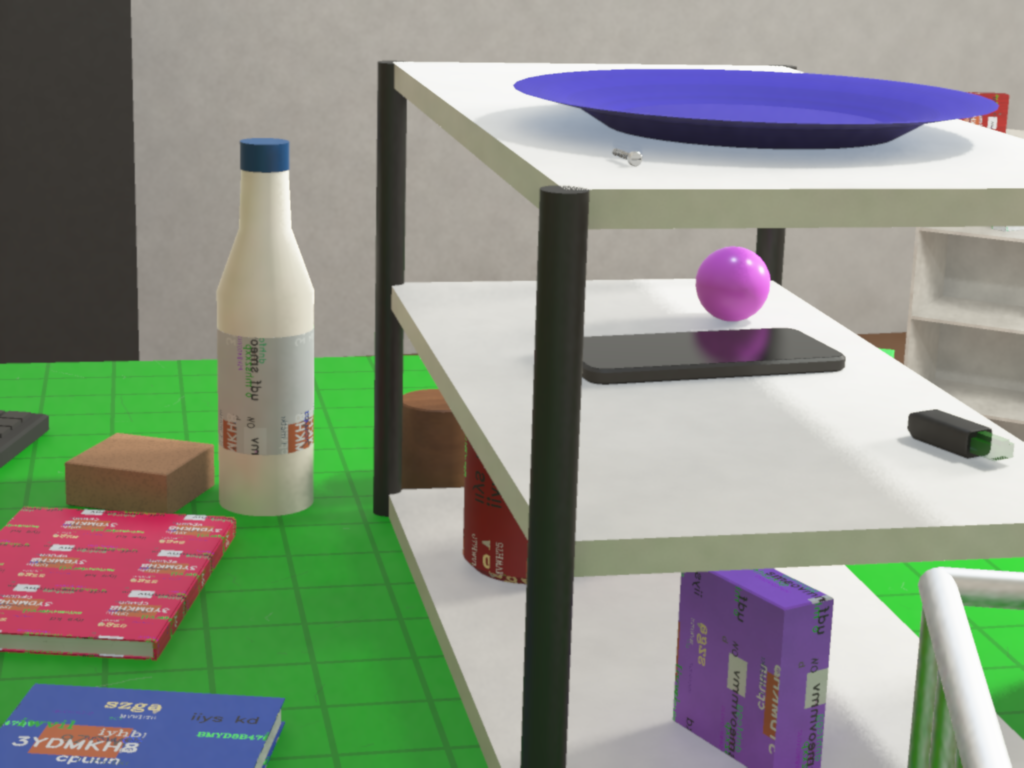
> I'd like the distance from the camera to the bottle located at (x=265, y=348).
113.2 centimeters
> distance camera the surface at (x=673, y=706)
85.8 centimeters
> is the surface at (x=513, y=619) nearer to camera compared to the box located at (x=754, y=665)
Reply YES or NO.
NO
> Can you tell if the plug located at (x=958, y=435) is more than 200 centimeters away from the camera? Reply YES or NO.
NO
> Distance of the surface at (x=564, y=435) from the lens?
67.9 centimeters
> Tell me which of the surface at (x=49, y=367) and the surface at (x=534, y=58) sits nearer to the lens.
the surface at (x=49, y=367)
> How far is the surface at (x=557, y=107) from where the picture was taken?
90.4 centimeters
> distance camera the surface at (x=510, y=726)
84.9 centimeters
